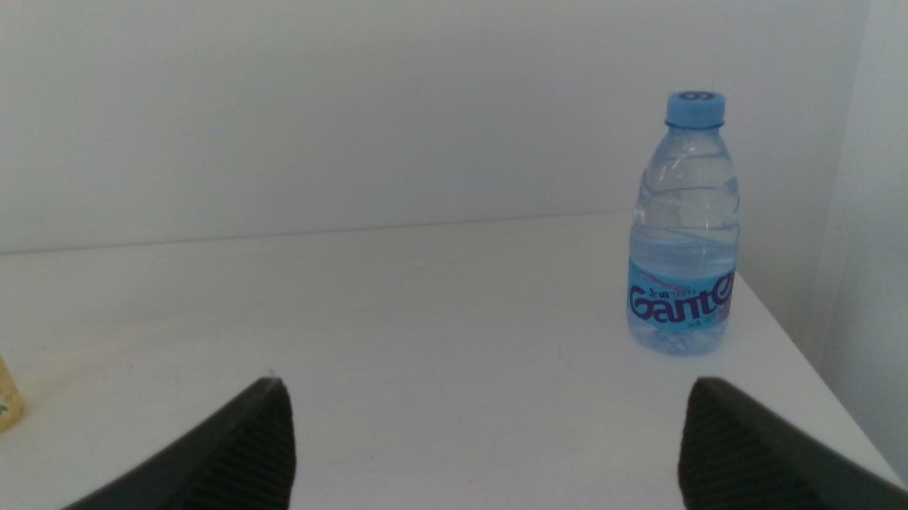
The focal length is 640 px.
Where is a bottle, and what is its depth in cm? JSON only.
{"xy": [683, 261], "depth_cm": 37.9}
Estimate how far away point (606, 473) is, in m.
0.325
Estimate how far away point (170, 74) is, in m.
0.555
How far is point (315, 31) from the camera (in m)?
0.538
